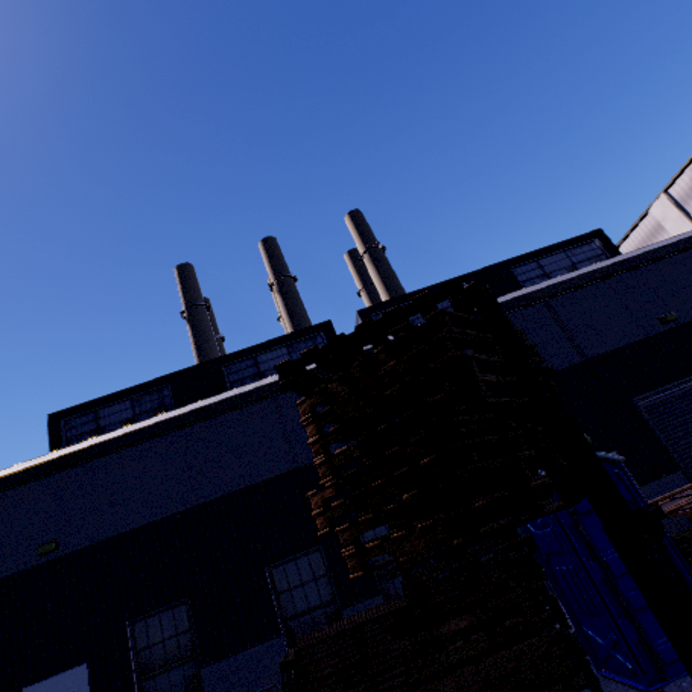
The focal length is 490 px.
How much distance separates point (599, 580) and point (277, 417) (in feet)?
28.7

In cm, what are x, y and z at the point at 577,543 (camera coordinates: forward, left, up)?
(781, -337, -287)

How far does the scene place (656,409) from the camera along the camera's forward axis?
14780 millimetres

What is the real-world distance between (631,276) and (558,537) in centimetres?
1141

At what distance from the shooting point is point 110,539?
12.8 m

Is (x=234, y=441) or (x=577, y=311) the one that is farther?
(x=577, y=311)

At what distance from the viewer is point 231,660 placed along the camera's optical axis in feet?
38.9

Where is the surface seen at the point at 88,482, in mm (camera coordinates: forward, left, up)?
(13312, 7151, -3727)

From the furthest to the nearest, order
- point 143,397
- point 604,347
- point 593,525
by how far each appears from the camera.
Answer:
1. point 143,397
2. point 604,347
3. point 593,525

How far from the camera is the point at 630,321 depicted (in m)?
15.6

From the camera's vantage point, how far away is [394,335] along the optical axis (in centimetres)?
452

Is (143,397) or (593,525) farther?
(143,397)

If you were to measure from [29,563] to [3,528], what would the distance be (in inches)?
49.3

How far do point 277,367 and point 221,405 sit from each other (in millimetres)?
3543

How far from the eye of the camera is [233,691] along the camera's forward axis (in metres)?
11.6

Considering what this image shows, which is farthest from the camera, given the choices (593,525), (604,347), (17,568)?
(604,347)

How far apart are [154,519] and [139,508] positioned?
525 mm

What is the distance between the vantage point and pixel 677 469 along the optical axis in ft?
45.5

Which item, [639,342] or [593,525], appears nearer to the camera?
[593,525]

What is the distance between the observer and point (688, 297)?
52.5 ft

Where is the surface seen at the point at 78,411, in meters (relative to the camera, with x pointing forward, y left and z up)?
(17.17, 9.74, -2.32)

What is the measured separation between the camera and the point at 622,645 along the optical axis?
7.27 meters

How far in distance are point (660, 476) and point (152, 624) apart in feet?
44.0
